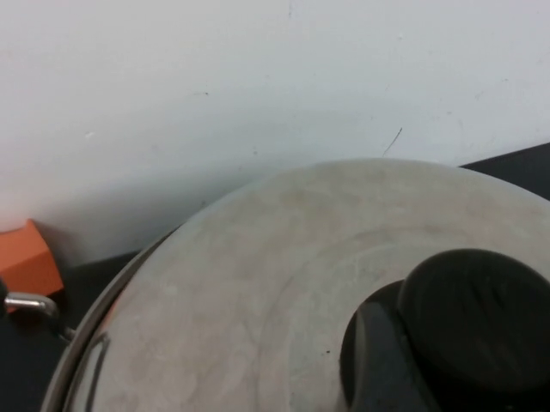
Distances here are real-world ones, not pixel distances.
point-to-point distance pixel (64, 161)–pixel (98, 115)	3.7 cm
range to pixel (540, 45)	40.8 cm
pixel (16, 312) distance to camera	32.8 cm
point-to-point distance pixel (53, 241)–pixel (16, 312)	4.9 cm
